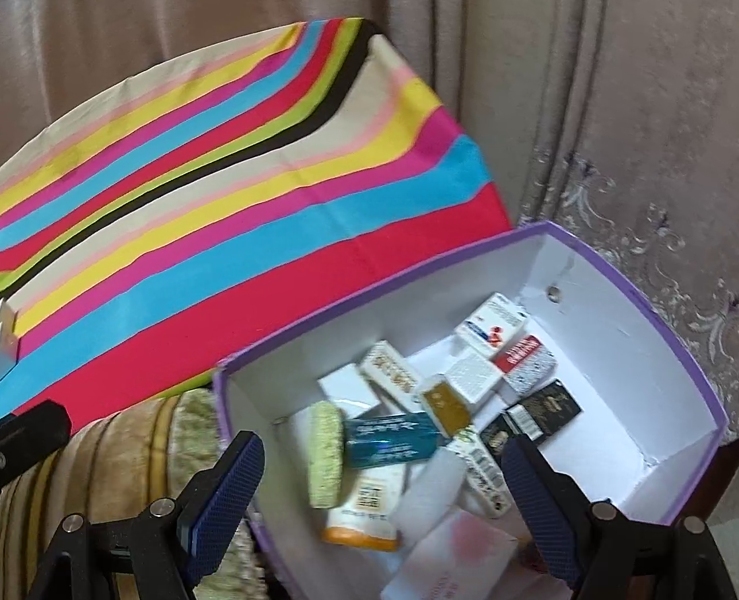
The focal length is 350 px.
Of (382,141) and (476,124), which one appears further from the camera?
(476,124)

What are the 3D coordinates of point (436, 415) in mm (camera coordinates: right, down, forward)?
(52, 89, 261)

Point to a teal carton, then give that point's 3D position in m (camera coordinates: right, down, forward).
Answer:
(391, 439), at (0.015, 0.100, 0.241)

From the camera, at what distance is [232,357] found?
8.54 inches

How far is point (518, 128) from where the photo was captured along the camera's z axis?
811mm

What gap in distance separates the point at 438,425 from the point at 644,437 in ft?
0.69

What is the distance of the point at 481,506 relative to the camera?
228 millimetres

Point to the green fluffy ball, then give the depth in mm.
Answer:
(326, 462), 227 mm

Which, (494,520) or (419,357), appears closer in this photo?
(494,520)

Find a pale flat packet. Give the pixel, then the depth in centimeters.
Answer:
(445, 574), 18.4 centimeters

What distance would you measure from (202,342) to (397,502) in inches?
7.28

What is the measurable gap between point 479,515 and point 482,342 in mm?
148

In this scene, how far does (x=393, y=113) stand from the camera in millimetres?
379

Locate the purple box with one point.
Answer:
(697, 390)

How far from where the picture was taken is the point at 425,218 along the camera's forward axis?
309mm

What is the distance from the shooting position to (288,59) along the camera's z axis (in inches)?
20.14

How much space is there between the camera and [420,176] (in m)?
0.36

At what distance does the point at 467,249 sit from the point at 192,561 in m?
0.26

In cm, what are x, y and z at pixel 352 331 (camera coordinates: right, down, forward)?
(-1.3, 2.4, 26.6)

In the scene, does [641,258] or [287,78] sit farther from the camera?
[641,258]

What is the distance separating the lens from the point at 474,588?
0.573 ft
